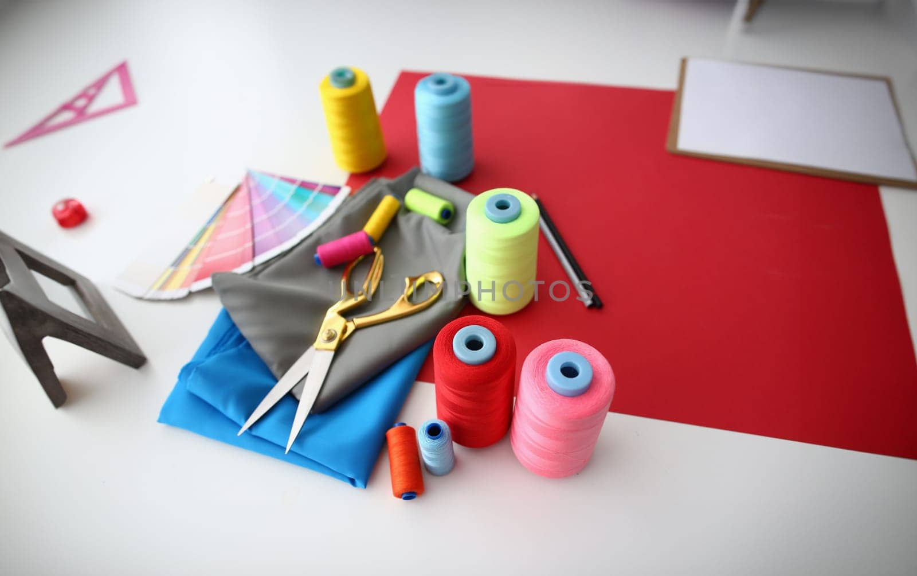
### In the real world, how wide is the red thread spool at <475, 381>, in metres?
Roughly 0.067 metres.

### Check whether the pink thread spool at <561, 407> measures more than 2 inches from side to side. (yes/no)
yes

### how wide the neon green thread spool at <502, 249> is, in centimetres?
Looks like 7.3 centimetres.

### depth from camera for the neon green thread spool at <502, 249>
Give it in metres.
Roughly 0.686 metres.

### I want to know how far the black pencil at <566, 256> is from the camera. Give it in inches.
Close to 31.7 inches.

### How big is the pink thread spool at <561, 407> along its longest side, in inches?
Somewhere around 4.5 inches.

